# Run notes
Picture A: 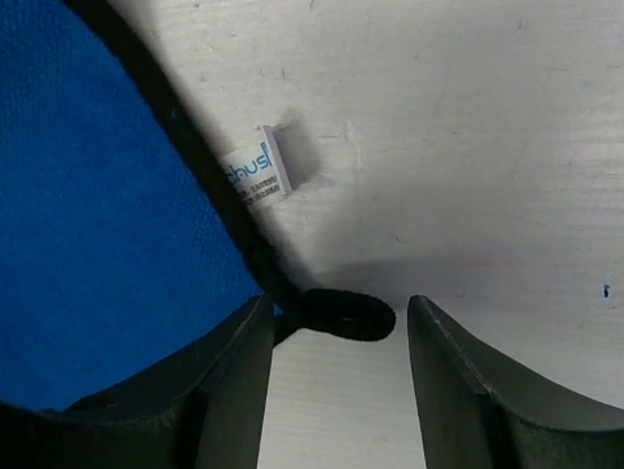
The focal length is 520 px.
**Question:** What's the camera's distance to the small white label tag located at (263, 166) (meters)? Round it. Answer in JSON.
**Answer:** {"value_m": 0.16}

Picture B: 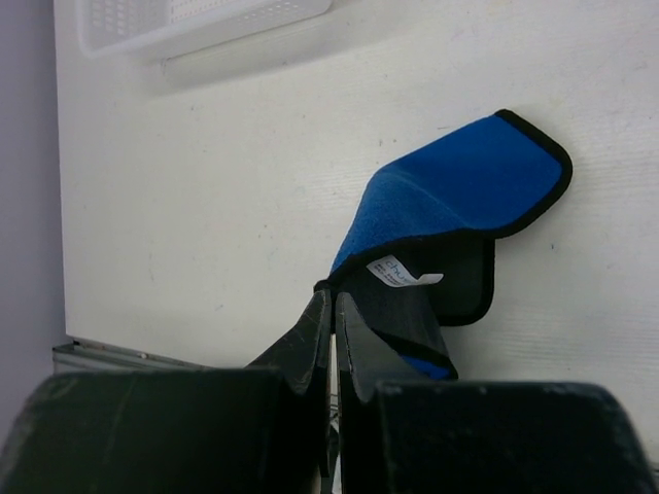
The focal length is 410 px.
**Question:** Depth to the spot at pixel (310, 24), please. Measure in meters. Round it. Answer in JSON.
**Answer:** {"value_m": 0.44}

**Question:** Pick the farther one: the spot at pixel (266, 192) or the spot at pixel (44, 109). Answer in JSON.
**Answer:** {"value": "spot at pixel (44, 109)"}

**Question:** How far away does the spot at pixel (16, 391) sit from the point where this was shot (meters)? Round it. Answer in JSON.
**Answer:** {"value_m": 0.70}

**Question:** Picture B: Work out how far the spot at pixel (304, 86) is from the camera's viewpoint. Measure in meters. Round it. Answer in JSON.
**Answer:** {"value_m": 0.45}

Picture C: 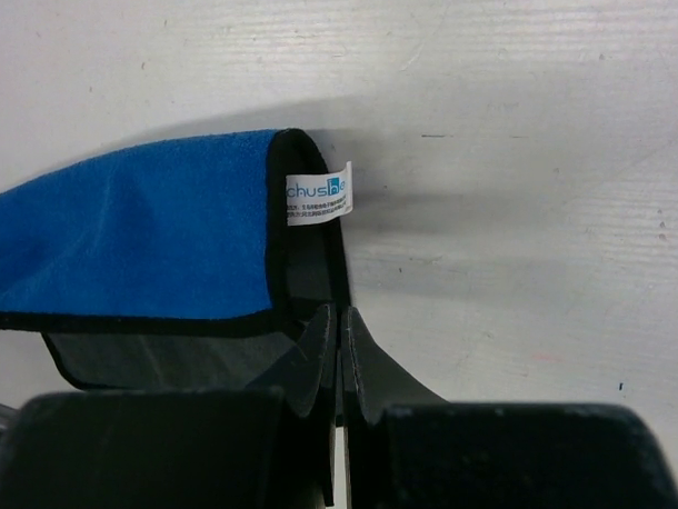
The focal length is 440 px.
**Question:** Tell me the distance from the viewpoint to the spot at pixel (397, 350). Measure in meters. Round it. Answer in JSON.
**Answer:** {"value_m": 0.23}

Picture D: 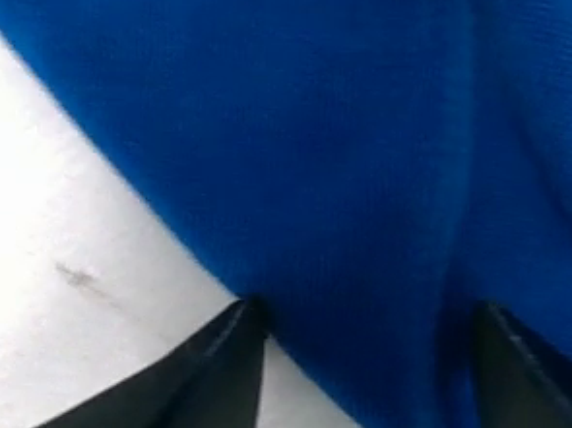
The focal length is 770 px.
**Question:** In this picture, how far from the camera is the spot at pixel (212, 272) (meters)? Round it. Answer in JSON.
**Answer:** {"value_m": 0.15}

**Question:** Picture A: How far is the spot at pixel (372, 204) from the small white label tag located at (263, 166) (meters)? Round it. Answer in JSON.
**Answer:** {"value_m": 0.04}

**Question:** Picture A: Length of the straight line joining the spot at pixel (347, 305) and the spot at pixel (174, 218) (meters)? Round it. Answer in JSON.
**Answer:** {"value_m": 0.06}

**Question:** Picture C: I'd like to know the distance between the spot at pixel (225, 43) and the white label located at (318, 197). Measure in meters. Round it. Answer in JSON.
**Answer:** {"value_m": 0.10}

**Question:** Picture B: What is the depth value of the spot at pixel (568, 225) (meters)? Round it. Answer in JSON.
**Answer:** {"value_m": 0.32}

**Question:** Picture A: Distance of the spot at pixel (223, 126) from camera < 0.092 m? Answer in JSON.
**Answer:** {"value": false}

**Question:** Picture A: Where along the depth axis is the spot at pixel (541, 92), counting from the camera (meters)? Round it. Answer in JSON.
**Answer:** {"value_m": 0.13}

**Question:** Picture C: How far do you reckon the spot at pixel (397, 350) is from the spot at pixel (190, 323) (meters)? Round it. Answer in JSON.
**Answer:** {"value_m": 0.11}

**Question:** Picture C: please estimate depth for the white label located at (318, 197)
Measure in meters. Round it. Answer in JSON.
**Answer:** {"value_m": 0.18}

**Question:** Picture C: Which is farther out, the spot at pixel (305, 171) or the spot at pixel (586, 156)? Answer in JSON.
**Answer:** {"value": "spot at pixel (305, 171)"}

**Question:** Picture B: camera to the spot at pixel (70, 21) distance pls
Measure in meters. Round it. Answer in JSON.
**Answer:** {"value_m": 0.69}

